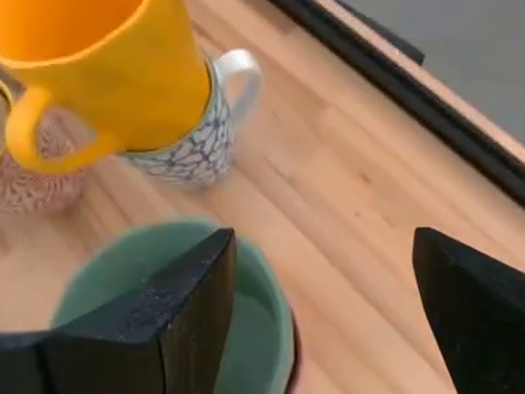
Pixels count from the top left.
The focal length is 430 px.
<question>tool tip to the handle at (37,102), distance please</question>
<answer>Approximately 147mm</answer>
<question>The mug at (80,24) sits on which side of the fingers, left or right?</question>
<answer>Left</answer>
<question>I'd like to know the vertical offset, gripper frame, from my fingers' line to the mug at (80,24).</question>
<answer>51mm up</answer>
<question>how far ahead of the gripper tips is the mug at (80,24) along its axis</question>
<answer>Approximately 142mm</answer>
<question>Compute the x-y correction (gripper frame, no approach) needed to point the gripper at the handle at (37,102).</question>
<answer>119mm left, 21mm up</answer>
